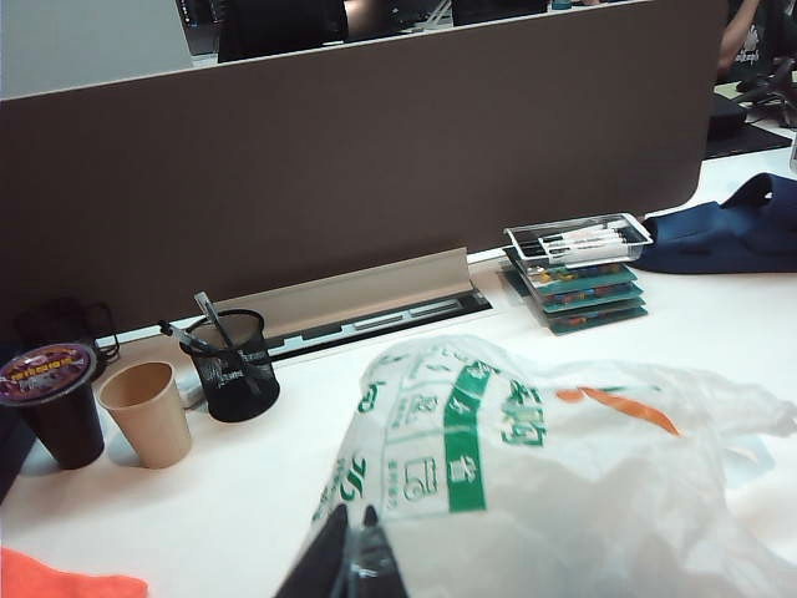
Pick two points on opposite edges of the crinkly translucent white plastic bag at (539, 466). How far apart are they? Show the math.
Real size ≈ 23.9 cm
Endpoints: (336, 465), (723, 468)
Size in the image = √((723 - 336)² + (468 - 465)²) = 387 px
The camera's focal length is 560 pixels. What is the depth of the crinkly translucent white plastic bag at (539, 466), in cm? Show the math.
Distance = focal length · real size / size in the image = 560 · 23.9 / 387 = 34.6 cm
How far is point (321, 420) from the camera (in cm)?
63.2
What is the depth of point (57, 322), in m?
0.73
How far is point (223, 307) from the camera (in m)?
0.79
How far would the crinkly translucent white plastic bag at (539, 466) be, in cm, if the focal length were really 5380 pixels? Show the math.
Distance = focal length · real size / size in the image = 5380 · 23.9 / 387 = 332.3 cm
